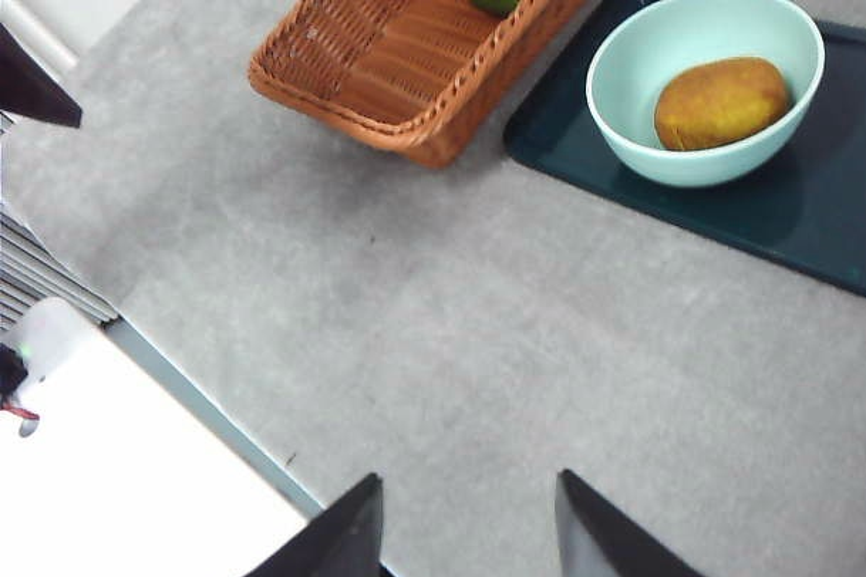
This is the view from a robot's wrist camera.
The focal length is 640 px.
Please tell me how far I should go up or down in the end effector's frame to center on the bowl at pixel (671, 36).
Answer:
Jog 102 mm up.
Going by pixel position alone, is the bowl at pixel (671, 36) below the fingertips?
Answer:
Nope.
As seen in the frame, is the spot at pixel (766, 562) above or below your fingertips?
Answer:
The spot at pixel (766, 562) appears below the fingertips in the frame.
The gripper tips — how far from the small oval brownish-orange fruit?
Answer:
Around 302 mm, I'd say.
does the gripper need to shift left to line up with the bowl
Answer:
Nope.
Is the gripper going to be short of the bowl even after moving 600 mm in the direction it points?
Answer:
Nope.
